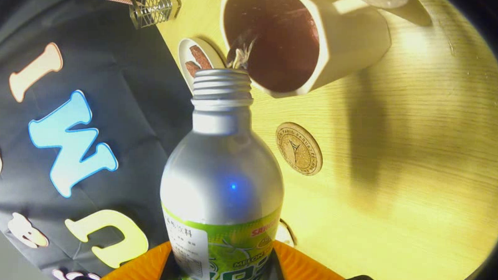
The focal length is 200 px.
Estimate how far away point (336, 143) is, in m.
0.236
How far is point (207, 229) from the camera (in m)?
0.085
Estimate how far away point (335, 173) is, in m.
0.265
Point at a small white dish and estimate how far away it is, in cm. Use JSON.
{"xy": [191, 42], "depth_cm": 35.8}
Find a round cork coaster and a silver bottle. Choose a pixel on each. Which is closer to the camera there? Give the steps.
Round cork coaster: at (299, 148), depth ≈ 30.4 cm
Silver bottle: at (221, 189), depth ≈ 8.1 cm
Comparison: 8.1 < 30.4
Closer: silver bottle
